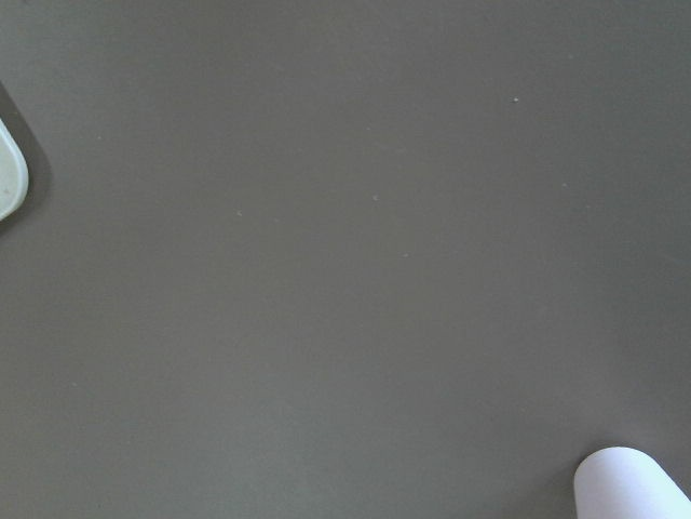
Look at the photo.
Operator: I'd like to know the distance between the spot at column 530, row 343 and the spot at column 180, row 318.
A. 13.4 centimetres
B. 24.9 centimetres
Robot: B. 24.9 centimetres
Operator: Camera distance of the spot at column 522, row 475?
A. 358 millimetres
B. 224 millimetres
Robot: A. 358 millimetres
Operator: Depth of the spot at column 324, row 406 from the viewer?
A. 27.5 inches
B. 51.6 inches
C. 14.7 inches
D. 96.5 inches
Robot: C. 14.7 inches
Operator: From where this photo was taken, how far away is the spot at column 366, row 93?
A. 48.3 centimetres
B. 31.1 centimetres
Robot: B. 31.1 centimetres
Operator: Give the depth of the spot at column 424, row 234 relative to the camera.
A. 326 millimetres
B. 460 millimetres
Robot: A. 326 millimetres
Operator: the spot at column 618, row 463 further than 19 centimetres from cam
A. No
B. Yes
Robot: B. Yes
